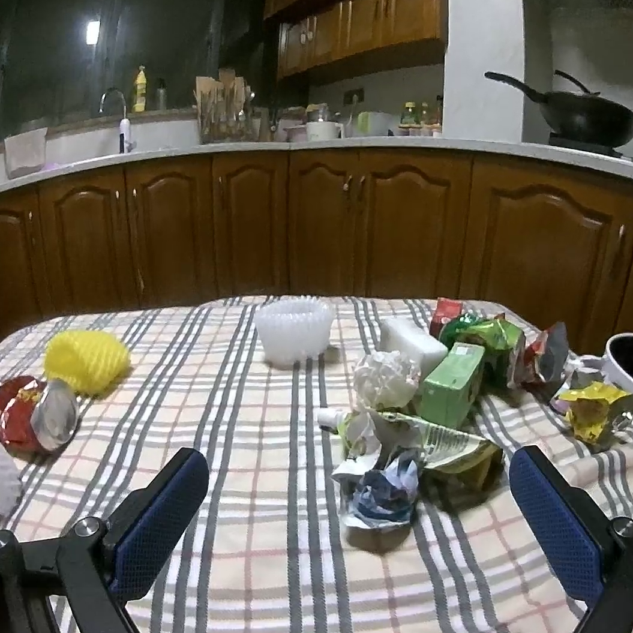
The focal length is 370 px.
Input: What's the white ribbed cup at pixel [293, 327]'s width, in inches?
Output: 3.1 inches
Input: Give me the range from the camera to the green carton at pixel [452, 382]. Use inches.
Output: 11.1 inches
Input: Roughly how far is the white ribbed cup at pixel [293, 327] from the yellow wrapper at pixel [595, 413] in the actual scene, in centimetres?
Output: 29.0 centimetres
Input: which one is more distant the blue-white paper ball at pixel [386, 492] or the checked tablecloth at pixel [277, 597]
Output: the blue-white paper ball
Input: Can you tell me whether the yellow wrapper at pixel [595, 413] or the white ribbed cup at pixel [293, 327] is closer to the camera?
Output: the yellow wrapper
